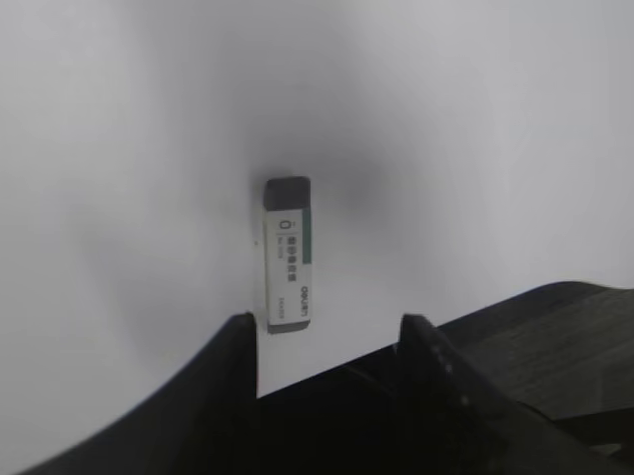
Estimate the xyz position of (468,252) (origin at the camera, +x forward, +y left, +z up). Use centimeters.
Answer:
(20.4, -6.2, -0.6)

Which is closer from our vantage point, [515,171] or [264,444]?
[515,171]

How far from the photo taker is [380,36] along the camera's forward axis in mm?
161

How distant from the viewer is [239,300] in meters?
0.185

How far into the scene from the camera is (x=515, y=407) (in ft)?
0.264

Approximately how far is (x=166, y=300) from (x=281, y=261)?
0.044 meters

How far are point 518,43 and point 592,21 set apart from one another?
31 millimetres

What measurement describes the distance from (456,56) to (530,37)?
0.096 ft

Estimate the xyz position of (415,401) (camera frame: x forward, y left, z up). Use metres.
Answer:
(0.105, -0.020, -0.034)

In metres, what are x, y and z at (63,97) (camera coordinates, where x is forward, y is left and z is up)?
(0.143, 0.073, 0.041)

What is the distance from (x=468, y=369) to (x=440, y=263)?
113mm

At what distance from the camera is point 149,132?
0.501 feet

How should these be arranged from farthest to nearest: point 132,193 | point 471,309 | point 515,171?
1. point 471,309
2. point 515,171
3. point 132,193

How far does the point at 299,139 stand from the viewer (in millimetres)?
167

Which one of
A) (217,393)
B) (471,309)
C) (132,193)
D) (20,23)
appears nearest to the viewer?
(217,393)

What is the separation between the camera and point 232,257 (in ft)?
0.581

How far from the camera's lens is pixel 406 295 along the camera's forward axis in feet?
0.670

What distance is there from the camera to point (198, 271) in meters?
0.175

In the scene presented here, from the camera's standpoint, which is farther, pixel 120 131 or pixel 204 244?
pixel 204 244

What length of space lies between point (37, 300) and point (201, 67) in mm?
93

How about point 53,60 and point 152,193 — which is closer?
point 53,60

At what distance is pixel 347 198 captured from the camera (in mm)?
180

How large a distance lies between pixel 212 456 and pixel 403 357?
1.95 inches
